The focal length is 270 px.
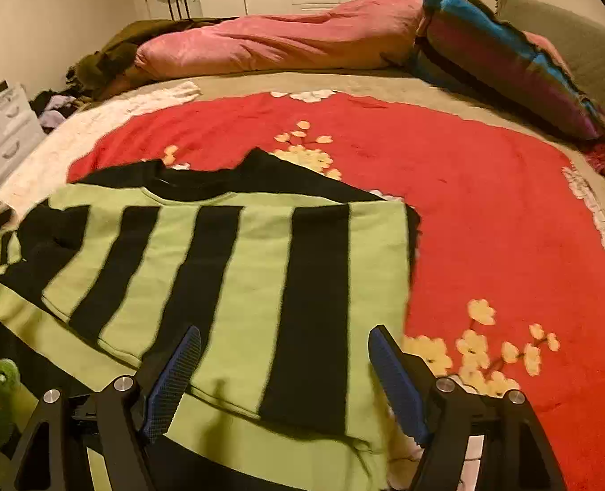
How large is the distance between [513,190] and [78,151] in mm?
751

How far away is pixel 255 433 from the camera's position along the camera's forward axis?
0.371ft

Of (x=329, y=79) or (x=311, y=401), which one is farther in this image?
(x=329, y=79)

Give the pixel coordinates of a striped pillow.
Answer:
[509,64]

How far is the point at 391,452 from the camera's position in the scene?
10.7 centimetres

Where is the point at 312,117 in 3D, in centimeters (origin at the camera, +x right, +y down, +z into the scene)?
(1.5, -17.6, 34.5)

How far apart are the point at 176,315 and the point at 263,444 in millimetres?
104

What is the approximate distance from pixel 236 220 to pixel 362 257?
4.12 inches

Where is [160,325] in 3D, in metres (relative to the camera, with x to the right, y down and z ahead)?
(-0.097, 0.054, 0.162)

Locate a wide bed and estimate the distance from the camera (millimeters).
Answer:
(450, 155), 287 millimeters

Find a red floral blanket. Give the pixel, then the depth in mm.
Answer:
(509, 233), 206 mm

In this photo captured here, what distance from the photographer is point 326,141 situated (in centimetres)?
30.5

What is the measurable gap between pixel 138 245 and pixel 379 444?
0.776ft

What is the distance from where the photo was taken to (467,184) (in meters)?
0.252

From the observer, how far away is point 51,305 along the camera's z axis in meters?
0.161

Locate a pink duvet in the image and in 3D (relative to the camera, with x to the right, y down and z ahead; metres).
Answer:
[278, 41], at (-0.050, -0.515, 0.545)

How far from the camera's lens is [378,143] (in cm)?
29.9

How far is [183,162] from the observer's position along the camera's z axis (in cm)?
29.6

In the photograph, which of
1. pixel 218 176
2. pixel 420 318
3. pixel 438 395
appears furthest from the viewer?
pixel 218 176

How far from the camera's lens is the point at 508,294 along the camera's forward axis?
16.7 centimetres

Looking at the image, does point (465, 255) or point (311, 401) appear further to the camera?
point (465, 255)
